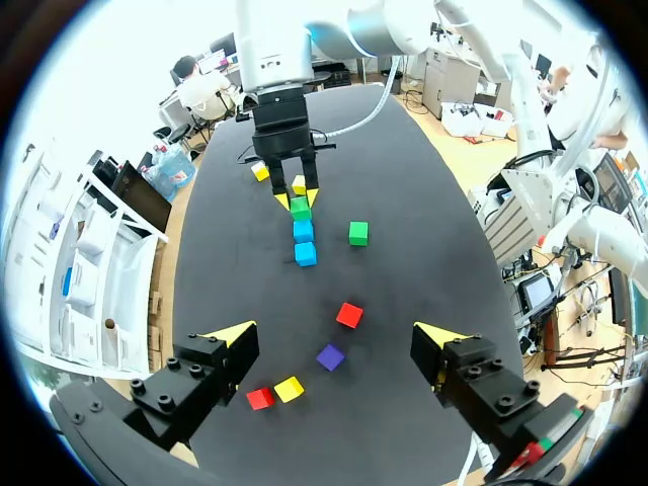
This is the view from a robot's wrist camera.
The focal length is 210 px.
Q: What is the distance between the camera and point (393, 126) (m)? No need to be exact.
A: 0.51 m
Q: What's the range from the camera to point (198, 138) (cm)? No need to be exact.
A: 213 cm
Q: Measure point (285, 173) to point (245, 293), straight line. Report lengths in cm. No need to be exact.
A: 29 cm
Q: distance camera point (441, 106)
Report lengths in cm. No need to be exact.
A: 150 cm
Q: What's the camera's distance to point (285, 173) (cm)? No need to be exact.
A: 48 cm
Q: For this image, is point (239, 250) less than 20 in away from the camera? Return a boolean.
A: True
